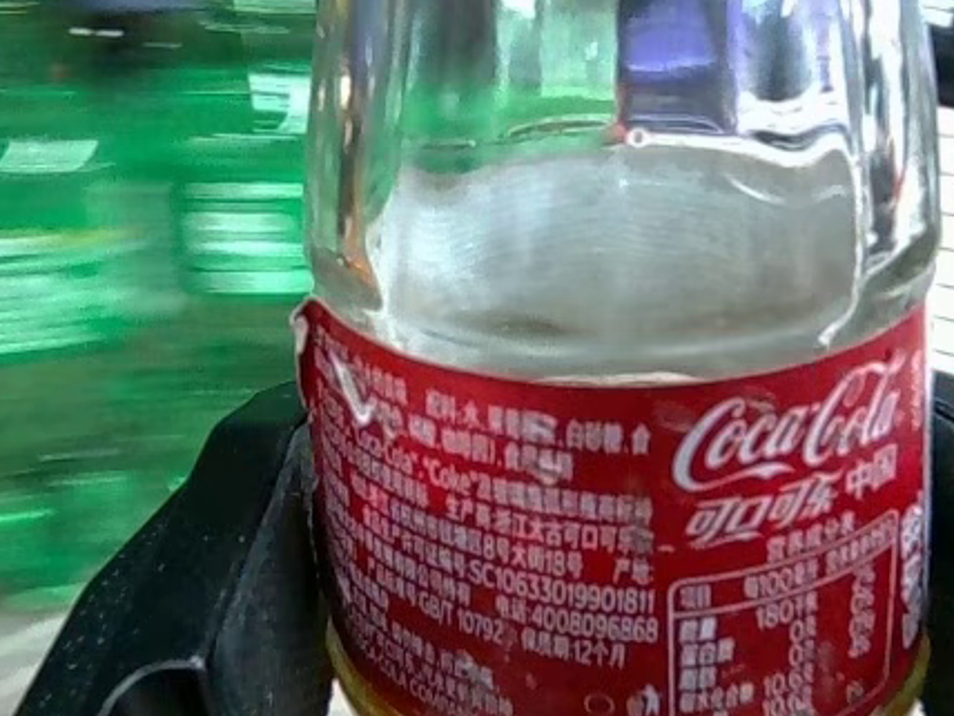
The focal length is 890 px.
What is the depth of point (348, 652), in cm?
7.4
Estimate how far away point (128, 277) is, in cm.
18.5
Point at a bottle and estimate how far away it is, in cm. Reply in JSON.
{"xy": [618, 462], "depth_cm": 5.7}
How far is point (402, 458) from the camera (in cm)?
6.3
